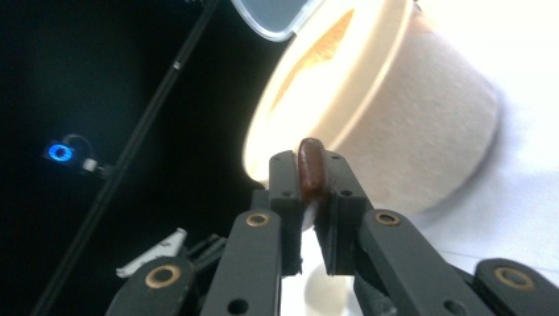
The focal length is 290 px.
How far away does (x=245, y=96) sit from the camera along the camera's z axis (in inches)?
53.63

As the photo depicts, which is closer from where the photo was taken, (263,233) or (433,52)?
(263,233)

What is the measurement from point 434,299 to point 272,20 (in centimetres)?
31.5

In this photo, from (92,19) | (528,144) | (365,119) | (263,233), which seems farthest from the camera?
(92,19)

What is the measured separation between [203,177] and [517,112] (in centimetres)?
114.0

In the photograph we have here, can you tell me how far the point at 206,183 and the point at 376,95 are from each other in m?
1.140

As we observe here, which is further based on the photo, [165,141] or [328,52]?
[165,141]

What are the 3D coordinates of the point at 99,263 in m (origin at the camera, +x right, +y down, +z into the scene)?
(-0.658, 0.391, 1.043)

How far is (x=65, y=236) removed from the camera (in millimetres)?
1010

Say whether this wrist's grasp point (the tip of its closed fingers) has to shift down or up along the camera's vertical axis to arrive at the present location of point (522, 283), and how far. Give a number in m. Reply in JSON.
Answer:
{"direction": "down", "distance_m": 0.018}

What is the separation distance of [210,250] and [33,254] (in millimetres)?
942

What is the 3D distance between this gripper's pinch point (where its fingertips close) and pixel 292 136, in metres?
0.074

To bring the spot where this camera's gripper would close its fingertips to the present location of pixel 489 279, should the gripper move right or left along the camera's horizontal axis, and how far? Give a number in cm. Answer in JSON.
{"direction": "right", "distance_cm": 3.1}

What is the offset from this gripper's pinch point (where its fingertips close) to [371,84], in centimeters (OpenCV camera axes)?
(4.3, -4.8, 4.9)

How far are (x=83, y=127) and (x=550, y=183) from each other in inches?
50.07

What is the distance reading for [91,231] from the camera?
3.415 ft

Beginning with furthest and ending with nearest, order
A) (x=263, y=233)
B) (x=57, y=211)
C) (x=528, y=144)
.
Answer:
(x=57, y=211)
(x=528, y=144)
(x=263, y=233)

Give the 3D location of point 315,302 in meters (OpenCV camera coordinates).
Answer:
(0.031, 0.122, 0.240)

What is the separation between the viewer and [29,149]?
3.256 feet

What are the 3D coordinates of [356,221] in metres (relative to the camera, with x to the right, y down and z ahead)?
(0.021, 0.018, 0.079)

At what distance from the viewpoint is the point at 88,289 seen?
3.359 ft

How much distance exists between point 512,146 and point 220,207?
1.146 m

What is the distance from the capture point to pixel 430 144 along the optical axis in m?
0.192

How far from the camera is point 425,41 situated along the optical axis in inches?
7.21

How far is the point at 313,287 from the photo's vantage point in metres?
0.244

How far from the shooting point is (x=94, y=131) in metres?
1.080

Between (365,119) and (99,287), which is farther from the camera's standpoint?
(99,287)
